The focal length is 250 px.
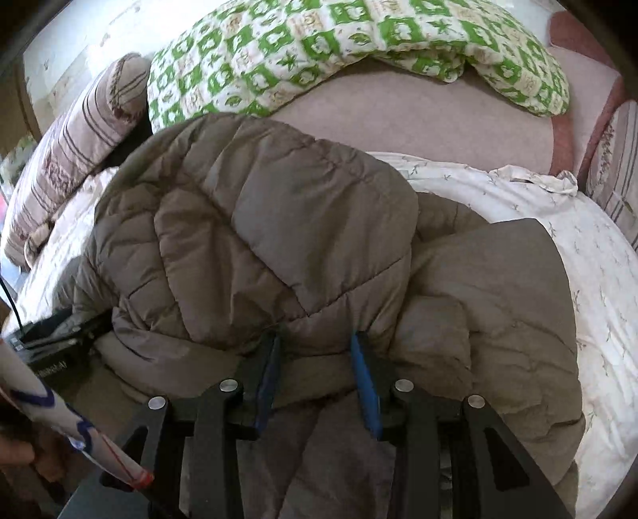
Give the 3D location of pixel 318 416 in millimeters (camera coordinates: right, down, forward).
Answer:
(1, 60, 92)

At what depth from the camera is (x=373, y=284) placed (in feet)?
0.363

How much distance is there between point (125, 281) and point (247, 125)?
0.131 metres

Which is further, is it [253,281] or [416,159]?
[416,159]

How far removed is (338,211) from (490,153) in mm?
340

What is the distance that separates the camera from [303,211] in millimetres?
115

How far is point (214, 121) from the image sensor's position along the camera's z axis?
148 mm

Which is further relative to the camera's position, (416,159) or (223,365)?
(416,159)

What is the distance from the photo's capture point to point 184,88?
23.6 cm

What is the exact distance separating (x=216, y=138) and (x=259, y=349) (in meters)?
0.139

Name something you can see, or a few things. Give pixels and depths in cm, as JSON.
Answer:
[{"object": "jacket", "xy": [279, 224], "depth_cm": 11.4}]

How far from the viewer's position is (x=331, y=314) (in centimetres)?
10.9

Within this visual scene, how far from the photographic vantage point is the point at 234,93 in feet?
0.769

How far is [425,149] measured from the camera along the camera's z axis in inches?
11.54

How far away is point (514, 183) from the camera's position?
0.849 ft

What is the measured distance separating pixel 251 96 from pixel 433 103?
0.797ft

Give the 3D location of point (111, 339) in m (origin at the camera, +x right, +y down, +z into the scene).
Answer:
(-0.123, 0.039, 0.106)

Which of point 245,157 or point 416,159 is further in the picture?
point 416,159
